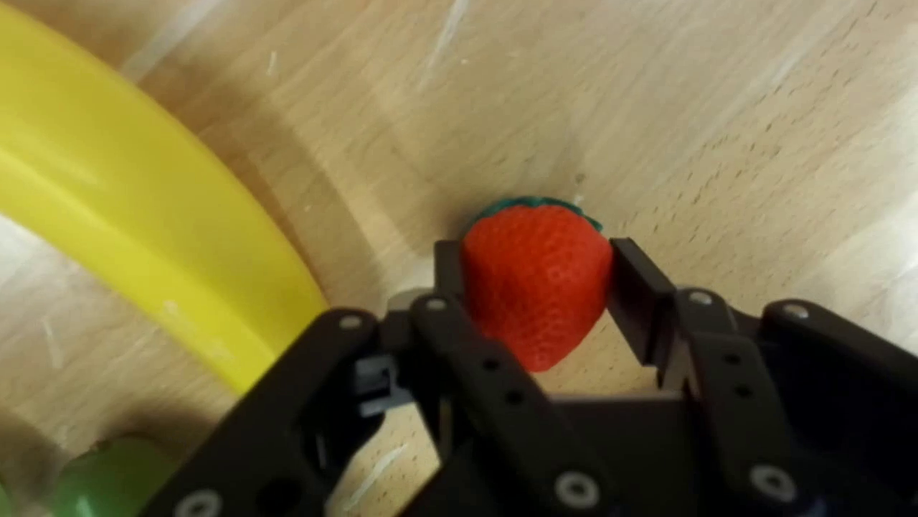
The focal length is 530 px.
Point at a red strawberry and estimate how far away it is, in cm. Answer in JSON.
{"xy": [538, 301], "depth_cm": 14.4}
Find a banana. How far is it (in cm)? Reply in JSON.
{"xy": [157, 194], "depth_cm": 11.9}
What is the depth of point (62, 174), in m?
0.11
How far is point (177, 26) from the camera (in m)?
0.13
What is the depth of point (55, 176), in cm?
10.8
